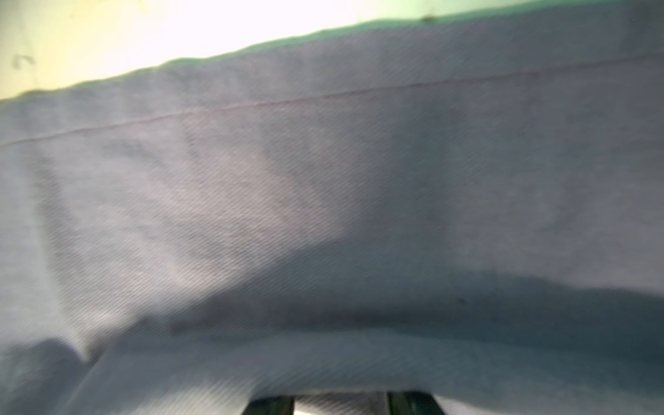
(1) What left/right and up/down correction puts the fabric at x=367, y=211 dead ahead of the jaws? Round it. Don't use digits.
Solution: one centimetre right, five centimetres up
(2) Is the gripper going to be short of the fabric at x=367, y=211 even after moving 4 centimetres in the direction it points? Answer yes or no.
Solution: no
